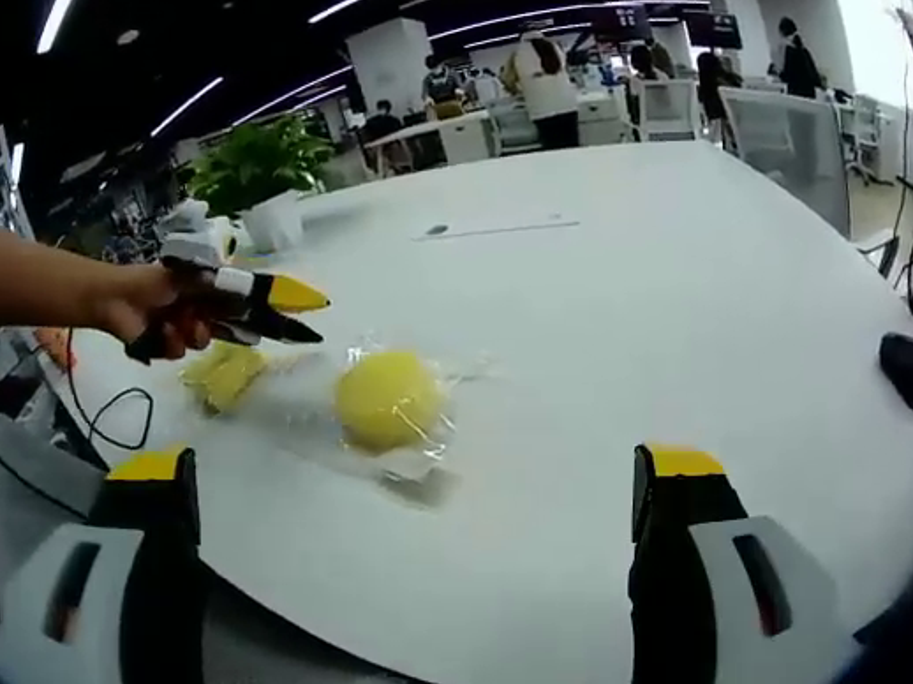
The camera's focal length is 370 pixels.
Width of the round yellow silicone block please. That'd be about 8.6 cm.
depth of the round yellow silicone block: The round yellow silicone block sits about 27.1 cm away.
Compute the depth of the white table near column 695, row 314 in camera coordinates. Somewhere near 28.4 cm.
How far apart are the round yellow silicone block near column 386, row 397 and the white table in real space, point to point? Roughly 29.8 cm in a straight line.
